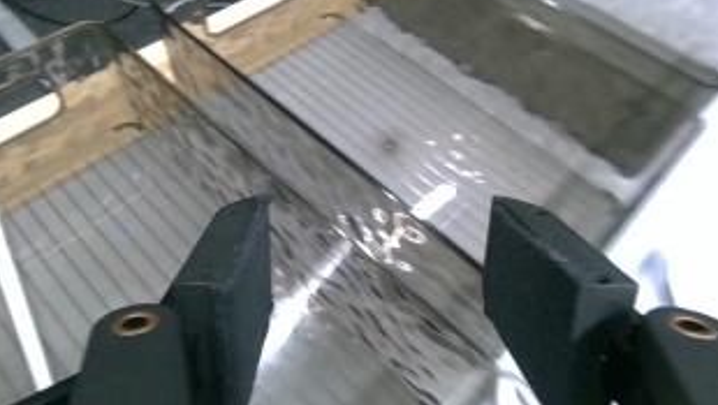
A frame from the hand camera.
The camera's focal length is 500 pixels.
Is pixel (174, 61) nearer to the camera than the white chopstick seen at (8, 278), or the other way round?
the white chopstick seen at (8, 278)
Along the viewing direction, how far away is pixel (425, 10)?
14 in
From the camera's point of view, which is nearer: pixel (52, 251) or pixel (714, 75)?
pixel (52, 251)
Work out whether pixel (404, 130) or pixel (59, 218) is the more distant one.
pixel (404, 130)
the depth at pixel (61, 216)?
11 in
